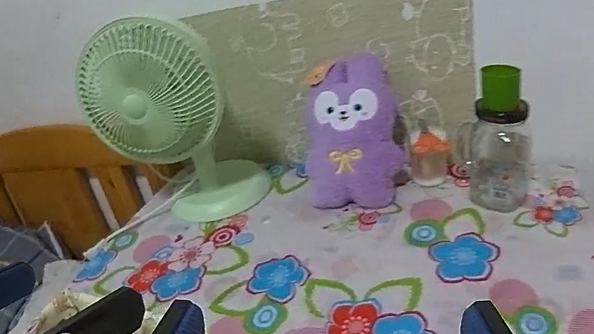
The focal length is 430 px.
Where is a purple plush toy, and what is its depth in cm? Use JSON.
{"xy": [356, 155], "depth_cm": 58.9}
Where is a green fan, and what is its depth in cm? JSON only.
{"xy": [149, 88], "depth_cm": 49.7}
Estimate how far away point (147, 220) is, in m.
0.680
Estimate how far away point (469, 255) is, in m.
0.492
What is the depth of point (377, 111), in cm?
59.6
